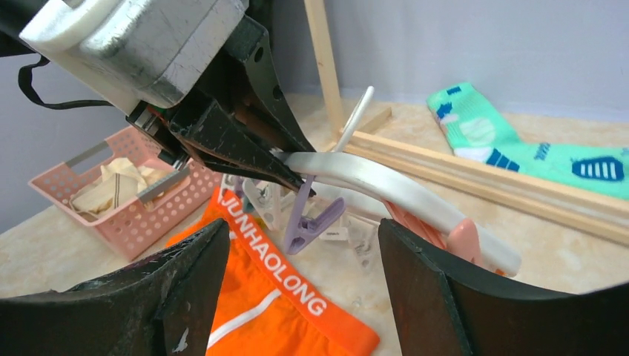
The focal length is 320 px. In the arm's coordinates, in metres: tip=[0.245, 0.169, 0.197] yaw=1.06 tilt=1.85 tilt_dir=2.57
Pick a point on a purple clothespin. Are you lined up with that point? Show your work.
Purple clothespin: pixel (304, 228)
Spot straight below the gripper: (306, 224)
Offset right in the image ≈ -0.013 m
Offset up in the image ≈ 0.056 m
Image right, in the arm's axes = (cos(yaw), sin(yaw)) = (cos(1.06), sin(1.06)) = (0.489, 0.872)
Image up, in the arm's axes = (-sin(yaw), cos(yaw)) = (-0.872, 0.489)
Move = offset right × image right + offset up × image up = -0.013 × (0.489, 0.872) + 0.056 × (-0.872, 0.489) = (-0.055, 0.016) m
Target = tip + move = (0.245, 0.169) + (-0.055, 0.016) = (0.190, 0.185) m
Distance to move = √((-0.055)² + 0.016²) = 0.057 m
Lined up (within 0.02 m)? 0.057 ≥ 0.02, so no
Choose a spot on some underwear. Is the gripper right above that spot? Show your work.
Underwear: pixel (276, 318)
Spot straight below the gripper: (306, 224)
Offset right in the image ≈ -0.074 m
Offset up in the image ≈ 0.078 m, ignoring height (the point only appears below the landing spot because of the viewpoint)
Image right, in the arm's axes = (cos(yaw), sin(yaw)) = (cos(1.06), sin(1.06)) = (0.489, 0.872)
Image up, in the arm's axes = (-sin(yaw), cos(yaw)) = (-0.872, 0.489)
Move = offset right × image right + offset up × image up = -0.074 × (0.489, 0.872) + 0.078 × (-0.872, 0.489) = (-0.104, -0.026) m
Target = tip + move = (0.245, 0.169) + (-0.104, -0.026) = (0.141, 0.143) m
Distance to move = √((-0.104)² + (-0.026)²) = 0.107 m
Lined up (within 0.02 m)? 0.107 ≥ 0.02, so no
